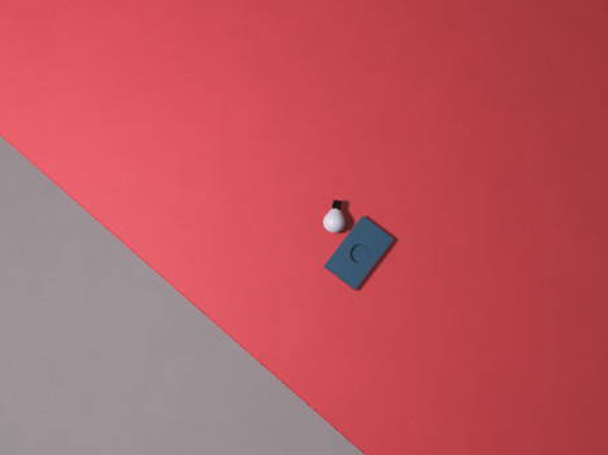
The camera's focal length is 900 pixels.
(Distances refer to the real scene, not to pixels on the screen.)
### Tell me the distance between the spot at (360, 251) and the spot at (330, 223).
Approximately 5.6 cm.

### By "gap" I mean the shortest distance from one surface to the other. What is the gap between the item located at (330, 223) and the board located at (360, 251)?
Approximately 1.0 cm.

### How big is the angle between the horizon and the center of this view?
Approximately 82 degrees.

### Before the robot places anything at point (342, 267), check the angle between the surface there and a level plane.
Approximately 1 degree.

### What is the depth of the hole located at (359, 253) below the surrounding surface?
Approximately 0.6 cm.

